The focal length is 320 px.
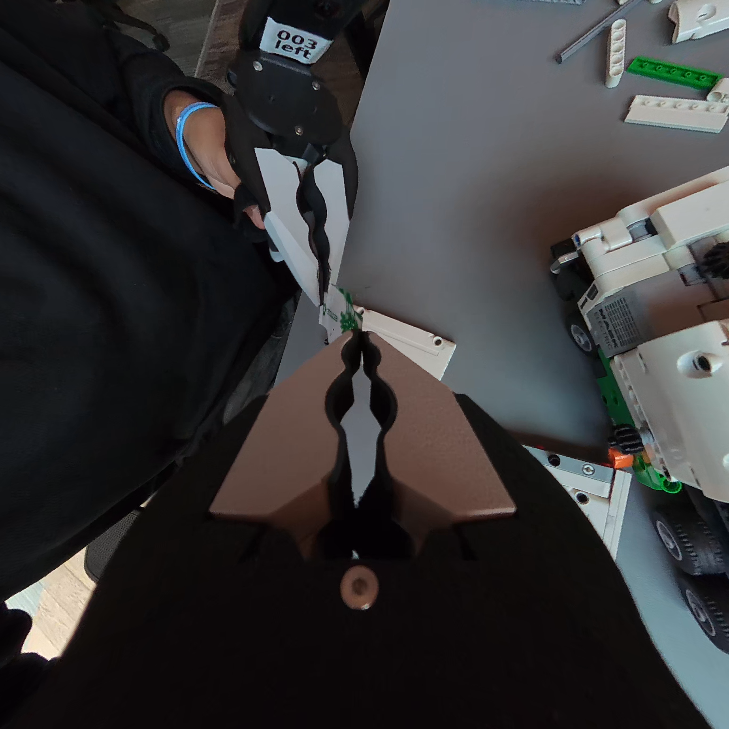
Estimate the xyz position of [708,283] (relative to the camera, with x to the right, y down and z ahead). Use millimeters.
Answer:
(131, -31, 121)

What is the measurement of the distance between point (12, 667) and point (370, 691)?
38.9cm

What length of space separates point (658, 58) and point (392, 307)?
0.733 feet

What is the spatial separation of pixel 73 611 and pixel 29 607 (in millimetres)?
271

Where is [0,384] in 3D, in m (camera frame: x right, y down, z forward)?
(-0.254, 0.014, 0.224)

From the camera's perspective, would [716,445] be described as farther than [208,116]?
No

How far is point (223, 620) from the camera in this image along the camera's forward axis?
0.150 ft

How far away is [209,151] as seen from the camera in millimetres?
256

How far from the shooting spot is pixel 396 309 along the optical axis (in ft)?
0.803

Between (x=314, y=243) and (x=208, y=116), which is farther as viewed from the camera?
(x=208, y=116)

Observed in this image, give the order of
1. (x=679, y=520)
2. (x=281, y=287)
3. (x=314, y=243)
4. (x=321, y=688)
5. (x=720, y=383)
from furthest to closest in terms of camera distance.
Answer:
(x=281, y=287) → (x=314, y=243) → (x=679, y=520) → (x=720, y=383) → (x=321, y=688)

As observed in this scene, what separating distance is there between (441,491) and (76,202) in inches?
14.04

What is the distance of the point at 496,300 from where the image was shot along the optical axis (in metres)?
0.219

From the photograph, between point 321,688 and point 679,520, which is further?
point 679,520

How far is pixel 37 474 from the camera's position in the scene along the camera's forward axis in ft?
0.814

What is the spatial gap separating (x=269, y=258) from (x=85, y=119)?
0.196 meters

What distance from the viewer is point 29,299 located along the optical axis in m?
0.234

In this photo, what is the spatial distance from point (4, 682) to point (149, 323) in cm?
29.1

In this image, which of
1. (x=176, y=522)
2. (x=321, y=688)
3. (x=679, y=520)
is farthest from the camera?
(x=679, y=520)

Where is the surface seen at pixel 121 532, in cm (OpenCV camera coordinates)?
(-29.5, 20.4, 38.7)

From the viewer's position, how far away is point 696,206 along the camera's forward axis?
11.9 centimetres

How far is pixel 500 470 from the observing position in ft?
0.238

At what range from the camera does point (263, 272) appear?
40.1 centimetres
